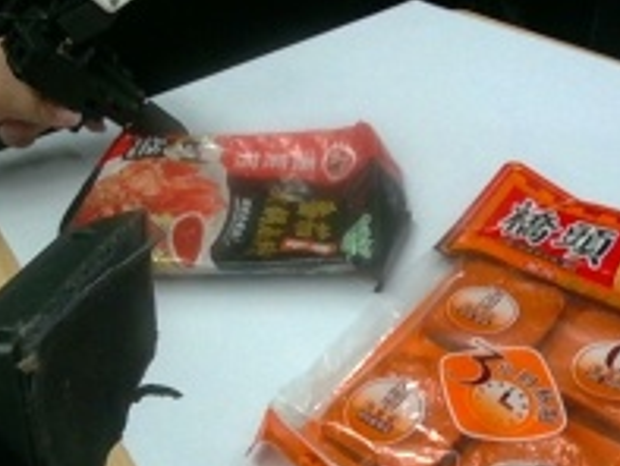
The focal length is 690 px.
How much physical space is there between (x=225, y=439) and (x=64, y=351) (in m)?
0.269

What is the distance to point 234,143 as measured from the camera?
493 mm

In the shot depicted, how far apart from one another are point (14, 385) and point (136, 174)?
0.413 m

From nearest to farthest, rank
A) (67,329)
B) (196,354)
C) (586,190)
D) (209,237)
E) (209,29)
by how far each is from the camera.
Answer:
1. (67,329)
2. (196,354)
3. (209,237)
4. (586,190)
5. (209,29)

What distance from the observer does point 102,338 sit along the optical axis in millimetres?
81

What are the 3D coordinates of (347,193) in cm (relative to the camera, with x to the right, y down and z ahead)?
(2.5, -2.6, 44.7)

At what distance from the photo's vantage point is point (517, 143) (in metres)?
0.500

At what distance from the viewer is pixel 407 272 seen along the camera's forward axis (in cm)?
40.2

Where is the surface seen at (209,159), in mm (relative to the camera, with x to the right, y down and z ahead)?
(-70, -52, 480)

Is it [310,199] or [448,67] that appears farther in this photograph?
[448,67]

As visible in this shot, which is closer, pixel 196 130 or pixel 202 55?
pixel 196 130

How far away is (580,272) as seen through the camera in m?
0.371

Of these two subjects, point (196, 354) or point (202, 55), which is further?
point (202, 55)

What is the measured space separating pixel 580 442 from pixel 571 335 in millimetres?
59

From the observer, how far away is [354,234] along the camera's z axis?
40.1cm

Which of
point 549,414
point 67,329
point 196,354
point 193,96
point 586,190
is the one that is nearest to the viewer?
point 67,329

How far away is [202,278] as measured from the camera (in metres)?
0.421

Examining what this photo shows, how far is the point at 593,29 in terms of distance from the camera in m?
1.572

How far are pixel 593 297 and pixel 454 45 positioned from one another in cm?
36.9

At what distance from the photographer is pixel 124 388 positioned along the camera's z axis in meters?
0.088

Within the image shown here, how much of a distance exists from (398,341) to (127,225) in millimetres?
267

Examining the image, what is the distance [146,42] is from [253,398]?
109.9 cm

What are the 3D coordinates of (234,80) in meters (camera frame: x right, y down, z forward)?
(-0.070, -0.144, 0.644)
